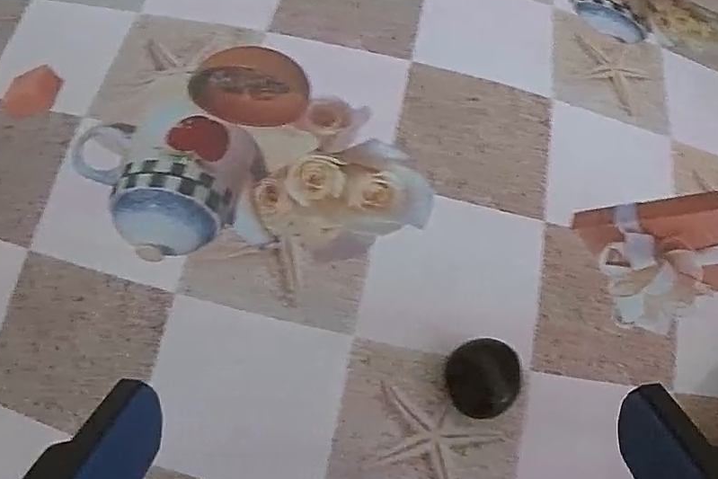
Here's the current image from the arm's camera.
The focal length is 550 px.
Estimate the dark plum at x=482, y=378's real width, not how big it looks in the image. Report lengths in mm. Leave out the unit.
27
